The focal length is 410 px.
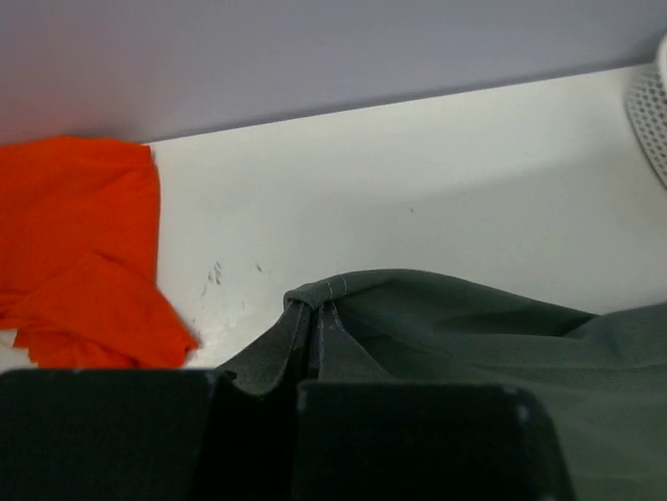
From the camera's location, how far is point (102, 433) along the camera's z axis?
0.031m

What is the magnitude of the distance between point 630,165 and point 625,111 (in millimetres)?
83

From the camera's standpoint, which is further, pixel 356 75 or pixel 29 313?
pixel 356 75

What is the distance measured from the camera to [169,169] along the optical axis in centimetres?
47.6

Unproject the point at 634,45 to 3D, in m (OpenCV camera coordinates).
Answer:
(0.405, -0.278, 0.541)

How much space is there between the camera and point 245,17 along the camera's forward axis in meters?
0.334

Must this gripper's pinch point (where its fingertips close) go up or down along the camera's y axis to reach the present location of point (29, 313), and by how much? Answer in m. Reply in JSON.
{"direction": "down", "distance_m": 0.040}

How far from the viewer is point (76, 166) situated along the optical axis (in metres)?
0.430

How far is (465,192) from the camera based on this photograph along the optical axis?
1.686ft

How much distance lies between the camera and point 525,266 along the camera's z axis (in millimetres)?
502

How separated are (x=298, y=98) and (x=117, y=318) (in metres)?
0.309

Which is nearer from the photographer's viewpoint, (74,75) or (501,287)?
(74,75)

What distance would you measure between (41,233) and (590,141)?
2.237 feet

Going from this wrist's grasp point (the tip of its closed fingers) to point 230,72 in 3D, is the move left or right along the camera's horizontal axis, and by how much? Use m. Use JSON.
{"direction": "left", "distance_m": 0.093}

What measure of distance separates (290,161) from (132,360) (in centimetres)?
27.9

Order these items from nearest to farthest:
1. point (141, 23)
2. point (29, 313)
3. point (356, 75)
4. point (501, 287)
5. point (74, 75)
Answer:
point (141, 23)
point (74, 75)
point (29, 313)
point (356, 75)
point (501, 287)

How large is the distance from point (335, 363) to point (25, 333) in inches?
17.79

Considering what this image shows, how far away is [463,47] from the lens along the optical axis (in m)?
0.452

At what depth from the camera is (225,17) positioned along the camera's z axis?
33.0cm

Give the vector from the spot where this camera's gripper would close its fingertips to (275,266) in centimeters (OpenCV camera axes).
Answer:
(-5.8, -0.2, 31.7)

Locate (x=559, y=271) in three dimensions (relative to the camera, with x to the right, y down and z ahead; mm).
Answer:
(284, 23, 506)

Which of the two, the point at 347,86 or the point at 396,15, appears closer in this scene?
the point at 396,15

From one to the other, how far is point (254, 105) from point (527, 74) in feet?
1.225

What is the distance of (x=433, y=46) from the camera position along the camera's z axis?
43.6cm

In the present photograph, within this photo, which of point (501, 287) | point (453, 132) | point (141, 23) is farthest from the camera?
point (453, 132)

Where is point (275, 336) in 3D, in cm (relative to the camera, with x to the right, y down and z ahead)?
(-1.4, 2.0, 10.0)

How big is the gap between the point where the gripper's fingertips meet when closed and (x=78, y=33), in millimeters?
310
